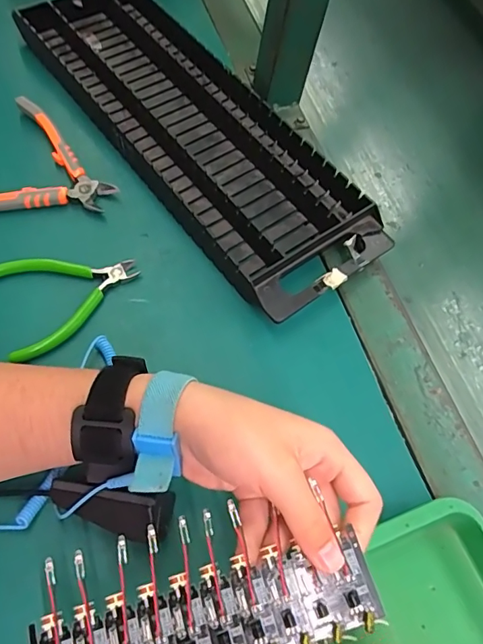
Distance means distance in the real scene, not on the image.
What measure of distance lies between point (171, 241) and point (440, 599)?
0.317 metres

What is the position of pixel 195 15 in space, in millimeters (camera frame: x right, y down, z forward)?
(-59, -386, 588)

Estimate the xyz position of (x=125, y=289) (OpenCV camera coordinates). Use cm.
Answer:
(-9.4, -2.7, 37.8)

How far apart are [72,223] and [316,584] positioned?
1.101 feet

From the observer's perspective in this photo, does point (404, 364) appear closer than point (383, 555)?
No

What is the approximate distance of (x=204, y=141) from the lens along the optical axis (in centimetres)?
45.5

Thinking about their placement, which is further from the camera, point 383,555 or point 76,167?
point 76,167

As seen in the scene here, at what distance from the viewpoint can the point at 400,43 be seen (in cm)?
65.5

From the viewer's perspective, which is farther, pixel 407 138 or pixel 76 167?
pixel 407 138

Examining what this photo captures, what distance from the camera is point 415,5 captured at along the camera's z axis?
62.9 cm

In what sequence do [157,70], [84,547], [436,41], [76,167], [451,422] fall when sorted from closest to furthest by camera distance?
[84,547], [451,422], [76,167], [157,70], [436,41]

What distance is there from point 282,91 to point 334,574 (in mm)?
418

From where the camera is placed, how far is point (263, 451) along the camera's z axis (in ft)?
0.738

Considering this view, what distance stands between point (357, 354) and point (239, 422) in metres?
0.169

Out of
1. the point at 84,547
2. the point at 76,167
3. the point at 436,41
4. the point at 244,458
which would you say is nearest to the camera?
the point at 244,458

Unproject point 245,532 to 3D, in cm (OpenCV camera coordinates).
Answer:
(0.2, 11.1, 25.1)

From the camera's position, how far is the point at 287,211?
1.390 feet

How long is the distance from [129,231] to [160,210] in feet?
0.109

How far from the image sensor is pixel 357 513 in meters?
0.247

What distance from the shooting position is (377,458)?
34.4cm

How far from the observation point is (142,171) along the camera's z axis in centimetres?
42.4

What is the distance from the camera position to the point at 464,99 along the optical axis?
664 millimetres

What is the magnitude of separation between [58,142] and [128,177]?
0.230 ft
